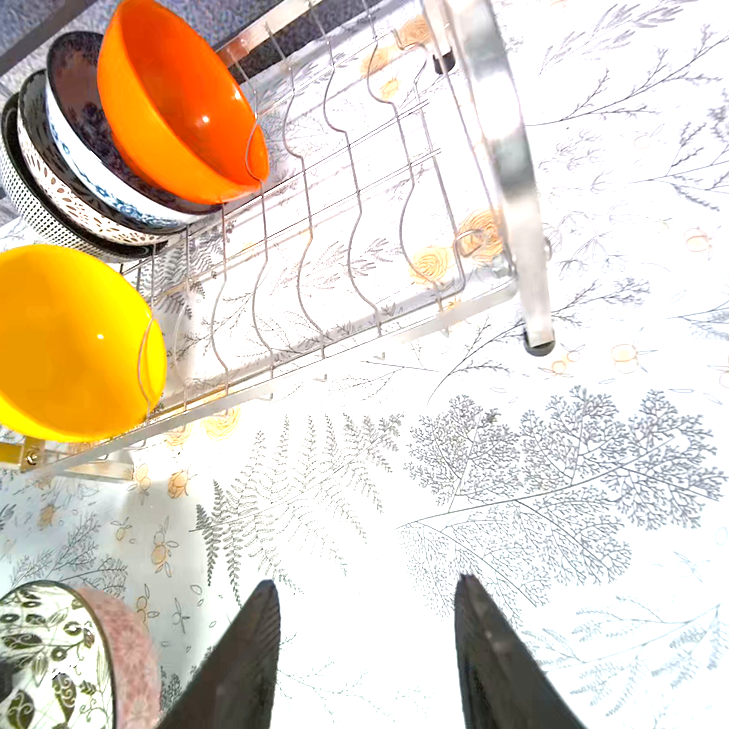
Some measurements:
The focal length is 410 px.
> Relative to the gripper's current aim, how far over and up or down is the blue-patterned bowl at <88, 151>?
Left 15.5 cm / up 8.7 cm.
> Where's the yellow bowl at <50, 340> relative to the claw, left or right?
Left.
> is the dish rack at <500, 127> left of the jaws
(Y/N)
N.
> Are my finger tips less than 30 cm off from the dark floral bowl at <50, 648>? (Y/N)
Y.
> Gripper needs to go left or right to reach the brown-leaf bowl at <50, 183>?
Left.
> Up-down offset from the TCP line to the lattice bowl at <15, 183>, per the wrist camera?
Up 7.1 cm.
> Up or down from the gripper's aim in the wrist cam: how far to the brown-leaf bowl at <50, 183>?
Up 7.1 cm.
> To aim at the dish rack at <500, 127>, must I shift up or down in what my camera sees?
Up.
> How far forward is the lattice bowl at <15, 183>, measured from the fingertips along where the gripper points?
20.2 cm.
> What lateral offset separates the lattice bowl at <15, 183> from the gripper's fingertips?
Left 21.2 cm.
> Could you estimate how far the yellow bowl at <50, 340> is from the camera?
24.3 cm.
